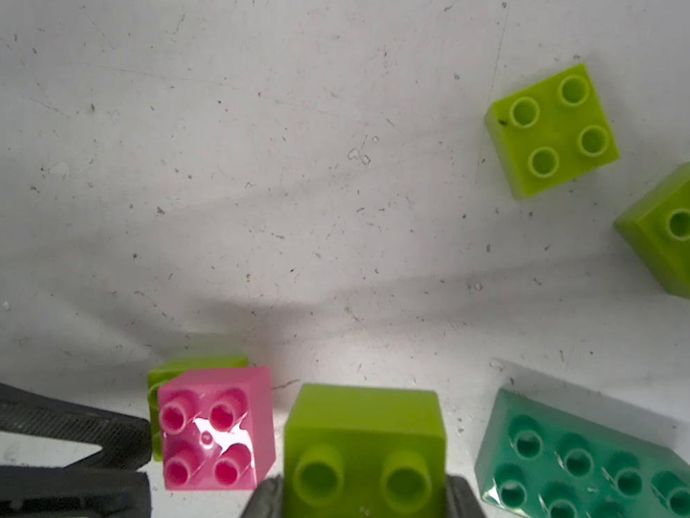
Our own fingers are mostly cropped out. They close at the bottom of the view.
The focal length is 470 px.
Straight-line range from the fingertips to the lime brick @ (550, 131): 116 millimeters.
The pink lego brick @ (213, 407) is located 68 millimeters from the end effector's fingertips.
